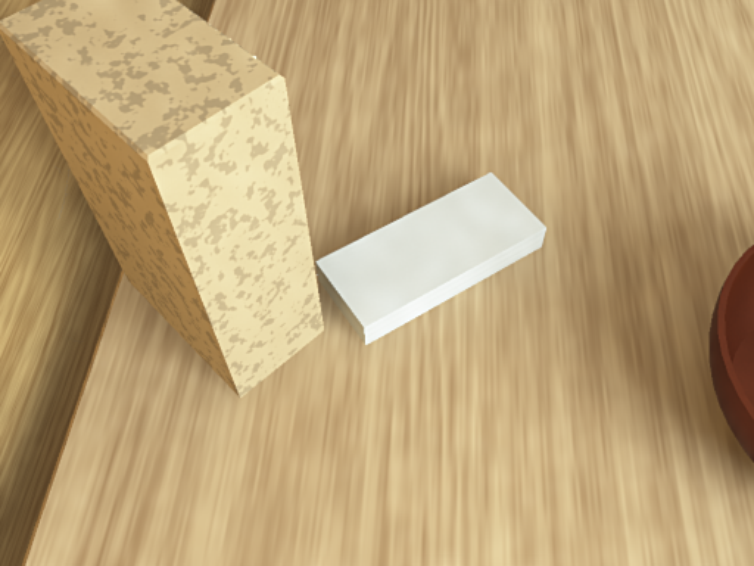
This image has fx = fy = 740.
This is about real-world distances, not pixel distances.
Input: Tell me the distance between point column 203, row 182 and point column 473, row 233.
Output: 11.5 centimetres
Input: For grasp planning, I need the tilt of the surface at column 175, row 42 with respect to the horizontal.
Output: 0 deg
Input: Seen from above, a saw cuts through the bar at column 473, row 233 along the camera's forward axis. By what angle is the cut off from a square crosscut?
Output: 32 deg
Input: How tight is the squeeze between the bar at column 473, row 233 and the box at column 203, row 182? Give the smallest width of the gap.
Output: 0.9 centimetres
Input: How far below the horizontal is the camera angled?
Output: 55 deg
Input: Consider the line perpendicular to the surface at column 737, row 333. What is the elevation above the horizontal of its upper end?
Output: 37 deg
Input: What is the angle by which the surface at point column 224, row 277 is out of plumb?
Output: 0 deg
